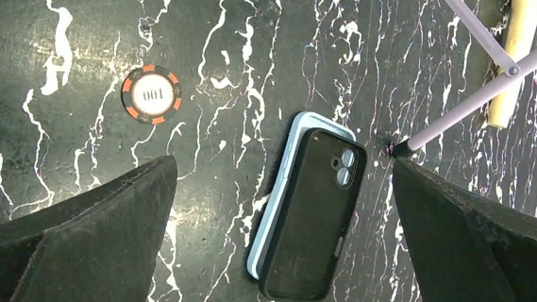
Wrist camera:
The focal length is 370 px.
Q1. Must the jaws be moved left so they line up with the light blue phone case at 274,213? Yes or no?
A1. yes

Q2. Distance, please: fingertips to the orange-and-black chip at 151,93. (in centimetres) Roughly is fine.
A2. 14

Q3. What is the projected distance from the fingertips to the light blue phone case at 274,213 along the approach direction (centimetres)? Roughly is fine.
A3. 6

